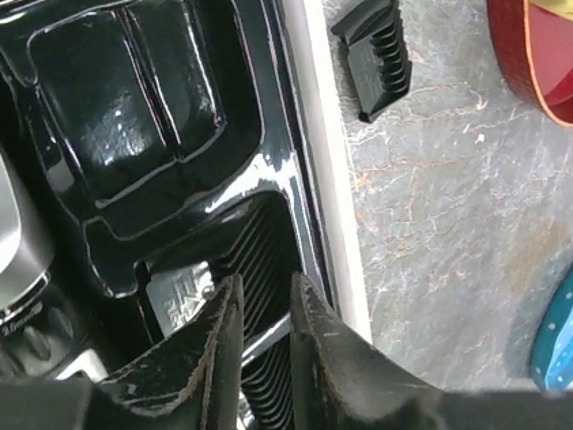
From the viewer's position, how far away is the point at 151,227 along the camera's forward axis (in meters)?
0.138

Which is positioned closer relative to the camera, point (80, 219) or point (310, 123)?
point (80, 219)

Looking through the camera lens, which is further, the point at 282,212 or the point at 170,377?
the point at 282,212

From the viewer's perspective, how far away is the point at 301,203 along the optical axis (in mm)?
168

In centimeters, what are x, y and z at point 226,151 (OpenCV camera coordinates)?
(-1.7, -1.8, 14.9)

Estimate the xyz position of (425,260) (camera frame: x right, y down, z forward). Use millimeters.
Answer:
(92, 30, 357)

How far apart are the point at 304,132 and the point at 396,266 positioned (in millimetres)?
197

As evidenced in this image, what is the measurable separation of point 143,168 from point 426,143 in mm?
212

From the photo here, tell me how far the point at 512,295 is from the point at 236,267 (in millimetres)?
408

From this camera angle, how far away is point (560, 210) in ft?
1.671

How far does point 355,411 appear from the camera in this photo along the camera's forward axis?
43 mm

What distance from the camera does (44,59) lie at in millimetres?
109

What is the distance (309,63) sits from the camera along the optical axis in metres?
0.144

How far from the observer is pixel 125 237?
13.4cm

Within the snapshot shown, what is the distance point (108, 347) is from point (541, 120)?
0.374 metres

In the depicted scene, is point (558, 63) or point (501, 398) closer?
point (501, 398)

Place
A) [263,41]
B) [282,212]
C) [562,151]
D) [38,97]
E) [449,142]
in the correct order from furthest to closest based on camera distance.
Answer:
[562,151]
[449,142]
[282,212]
[263,41]
[38,97]

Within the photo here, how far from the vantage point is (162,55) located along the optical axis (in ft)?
0.425

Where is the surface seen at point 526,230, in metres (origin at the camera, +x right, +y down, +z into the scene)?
(0.206, 0.014, 0.464)

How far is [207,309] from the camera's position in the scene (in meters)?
0.114

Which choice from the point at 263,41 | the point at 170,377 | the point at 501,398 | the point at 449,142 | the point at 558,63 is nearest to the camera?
the point at 501,398

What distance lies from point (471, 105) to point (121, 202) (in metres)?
0.258
